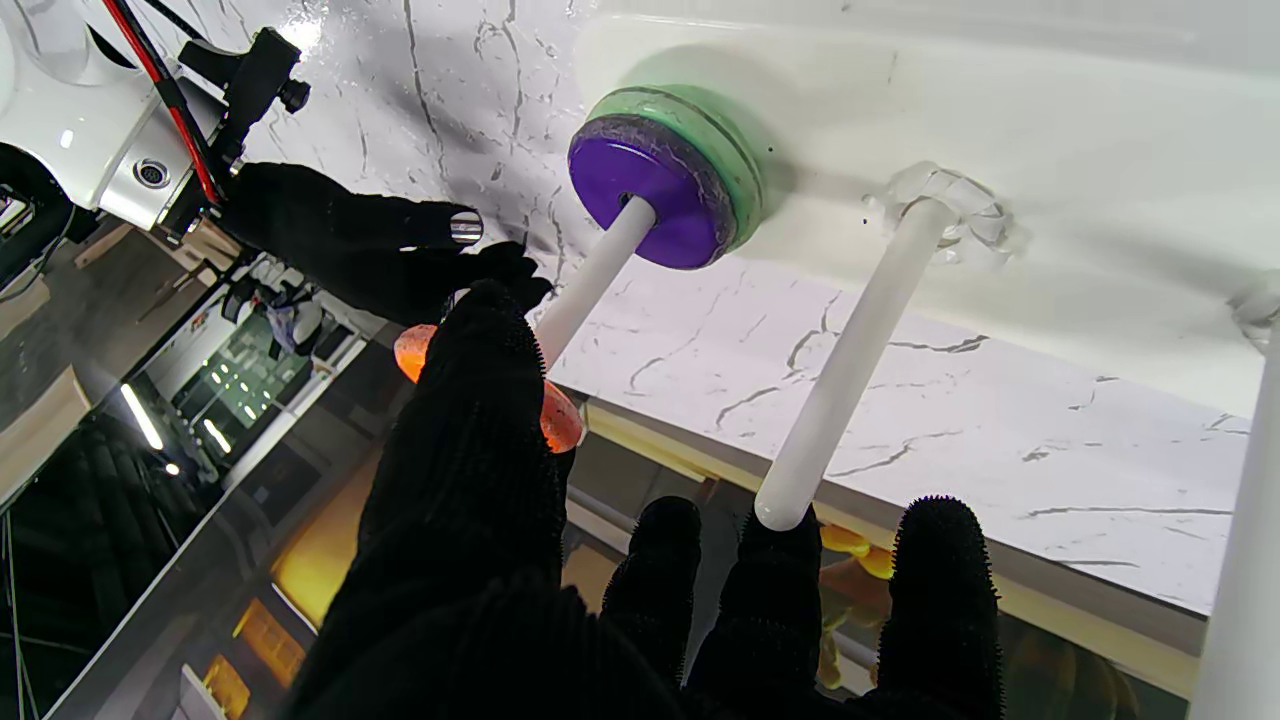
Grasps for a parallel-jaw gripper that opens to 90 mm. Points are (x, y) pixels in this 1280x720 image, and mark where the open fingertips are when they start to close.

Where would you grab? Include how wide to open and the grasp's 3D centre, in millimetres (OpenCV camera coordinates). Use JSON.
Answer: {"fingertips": [[923, 313], [951, 133]], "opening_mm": 57, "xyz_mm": [75, -32, 128]}

